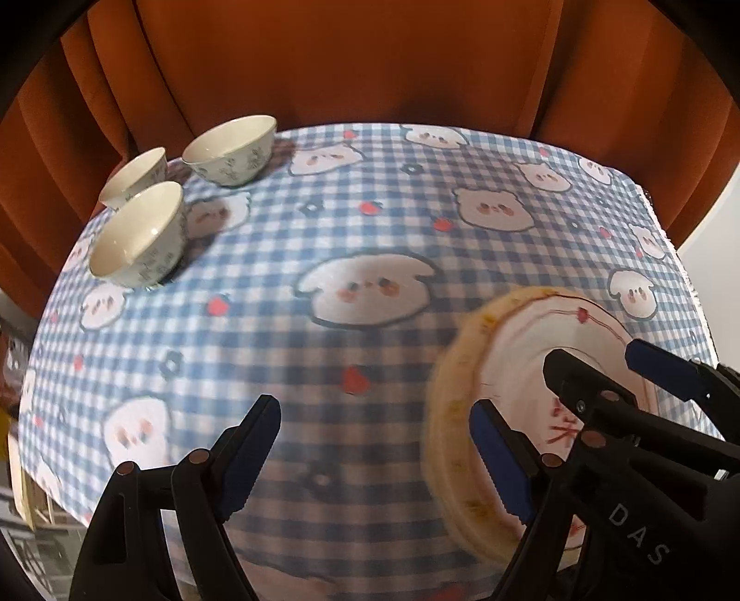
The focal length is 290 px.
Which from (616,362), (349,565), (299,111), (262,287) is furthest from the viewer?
(299,111)

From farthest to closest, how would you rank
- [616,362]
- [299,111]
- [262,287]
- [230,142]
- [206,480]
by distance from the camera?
[299,111] > [230,142] > [262,287] > [616,362] > [206,480]

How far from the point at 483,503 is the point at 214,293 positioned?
268 millimetres

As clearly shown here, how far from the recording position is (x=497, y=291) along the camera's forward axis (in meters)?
0.238

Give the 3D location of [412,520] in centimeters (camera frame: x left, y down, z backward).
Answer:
(-2.7, 13.3, -15.7)

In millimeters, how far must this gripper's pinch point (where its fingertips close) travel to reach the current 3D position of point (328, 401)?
75

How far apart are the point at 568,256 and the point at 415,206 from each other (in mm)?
188

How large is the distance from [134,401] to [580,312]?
383mm

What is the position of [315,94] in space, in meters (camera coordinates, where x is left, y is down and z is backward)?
(0.089, -0.356, -0.331)

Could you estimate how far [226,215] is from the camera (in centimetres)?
28.8

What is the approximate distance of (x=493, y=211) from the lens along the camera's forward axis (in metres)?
0.292

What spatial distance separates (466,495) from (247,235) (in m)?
0.298

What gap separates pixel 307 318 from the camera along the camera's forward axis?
225 mm

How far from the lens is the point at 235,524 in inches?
5.88

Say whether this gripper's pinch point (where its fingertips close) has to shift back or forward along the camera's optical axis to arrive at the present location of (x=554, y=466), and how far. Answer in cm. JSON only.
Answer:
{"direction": "back", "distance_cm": 6.6}

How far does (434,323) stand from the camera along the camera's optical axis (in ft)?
0.738

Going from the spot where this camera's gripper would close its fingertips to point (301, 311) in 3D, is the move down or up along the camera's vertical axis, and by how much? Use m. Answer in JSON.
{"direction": "up", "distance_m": 0.044}

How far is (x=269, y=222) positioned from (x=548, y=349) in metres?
0.290

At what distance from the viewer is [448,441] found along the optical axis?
5.65 inches

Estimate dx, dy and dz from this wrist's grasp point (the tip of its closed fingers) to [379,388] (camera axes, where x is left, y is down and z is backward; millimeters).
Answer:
(-5, 12, -70)

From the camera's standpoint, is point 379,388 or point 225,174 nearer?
point 379,388

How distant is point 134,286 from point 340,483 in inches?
9.94

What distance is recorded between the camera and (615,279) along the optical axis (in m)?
0.255

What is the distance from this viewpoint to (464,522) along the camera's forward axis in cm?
12.2

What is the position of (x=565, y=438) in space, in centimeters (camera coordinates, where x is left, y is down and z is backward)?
(-13.6, 8.1, -15.4)

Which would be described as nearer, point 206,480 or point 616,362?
point 206,480

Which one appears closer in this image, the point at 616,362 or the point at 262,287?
the point at 616,362
